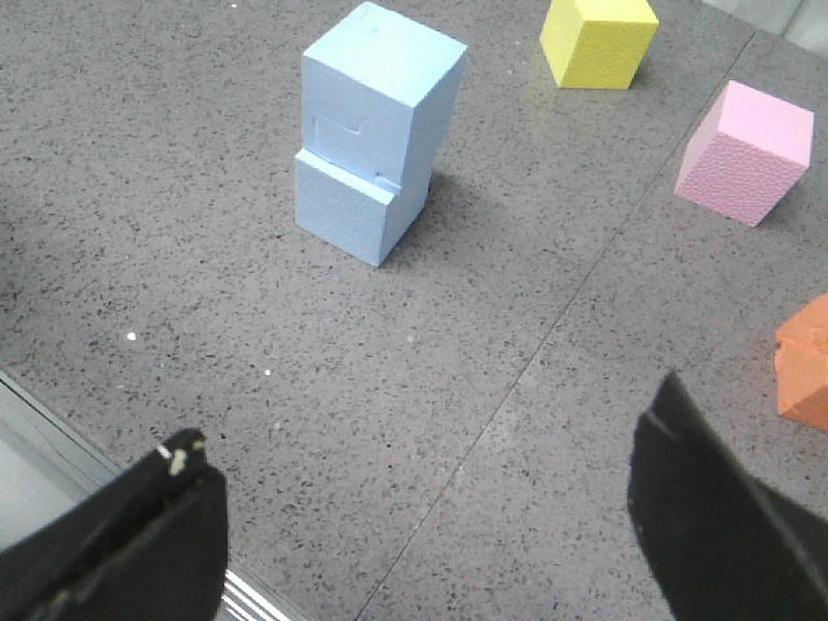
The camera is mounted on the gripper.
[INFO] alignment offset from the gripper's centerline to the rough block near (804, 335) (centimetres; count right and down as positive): 22.0, 7.9
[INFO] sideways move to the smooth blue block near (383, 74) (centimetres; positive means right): -1.7
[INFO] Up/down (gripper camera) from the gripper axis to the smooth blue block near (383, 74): up
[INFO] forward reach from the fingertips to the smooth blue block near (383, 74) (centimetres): 22.2
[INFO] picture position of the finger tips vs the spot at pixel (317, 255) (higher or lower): lower
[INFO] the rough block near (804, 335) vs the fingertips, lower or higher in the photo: higher
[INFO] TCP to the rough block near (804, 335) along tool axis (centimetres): 24.0
